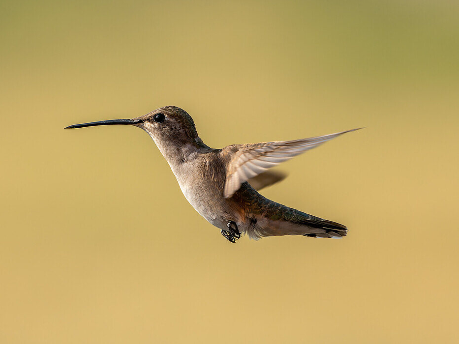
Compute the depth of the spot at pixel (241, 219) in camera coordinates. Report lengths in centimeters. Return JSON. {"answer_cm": 23.2}
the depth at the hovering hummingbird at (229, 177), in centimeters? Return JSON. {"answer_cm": 21.1}
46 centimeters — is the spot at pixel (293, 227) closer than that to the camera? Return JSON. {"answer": true}
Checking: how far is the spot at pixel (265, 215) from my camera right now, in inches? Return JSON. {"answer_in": 9.4}
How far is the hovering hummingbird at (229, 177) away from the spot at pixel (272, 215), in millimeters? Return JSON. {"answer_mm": 34}
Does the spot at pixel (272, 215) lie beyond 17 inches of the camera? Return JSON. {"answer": false}
